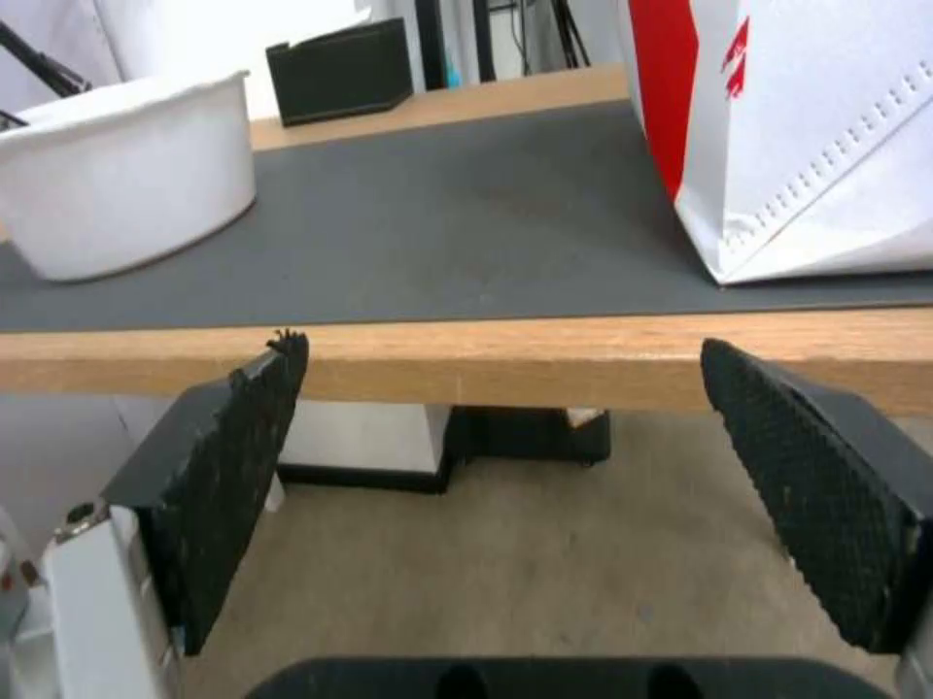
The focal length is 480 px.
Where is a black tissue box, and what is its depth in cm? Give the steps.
Location: (351, 71)
Edge pixels: (275, 89), (409, 60)
Size in the image = √((409 − 275)² + (89 − 60)²) = 137 px
Real size ≈ 22.0 cm
Distance from the camera = focal length × real size / size in the image = 480 × 22.0 / 137 = 77.1 cm
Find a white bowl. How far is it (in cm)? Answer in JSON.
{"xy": [121, 173], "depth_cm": 38.4}
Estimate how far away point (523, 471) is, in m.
1.33
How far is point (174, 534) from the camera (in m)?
0.07
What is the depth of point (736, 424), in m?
0.11
